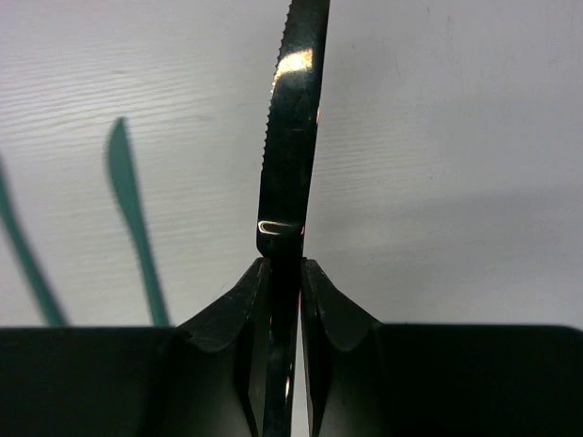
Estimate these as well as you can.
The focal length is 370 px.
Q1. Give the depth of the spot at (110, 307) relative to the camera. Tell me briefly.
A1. Looks like 7.9 inches.

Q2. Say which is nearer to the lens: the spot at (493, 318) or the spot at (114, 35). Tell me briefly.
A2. The spot at (114, 35).

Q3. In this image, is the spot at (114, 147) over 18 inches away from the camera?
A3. Nope.

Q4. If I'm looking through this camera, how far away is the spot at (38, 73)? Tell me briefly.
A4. Approximately 7.0 inches.

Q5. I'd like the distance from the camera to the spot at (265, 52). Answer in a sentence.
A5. It's about 7.3 inches away.

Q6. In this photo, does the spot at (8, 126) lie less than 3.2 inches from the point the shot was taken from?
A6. Nope.

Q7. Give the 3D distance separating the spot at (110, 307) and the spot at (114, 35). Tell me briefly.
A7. Best guess: 5.6 inches.

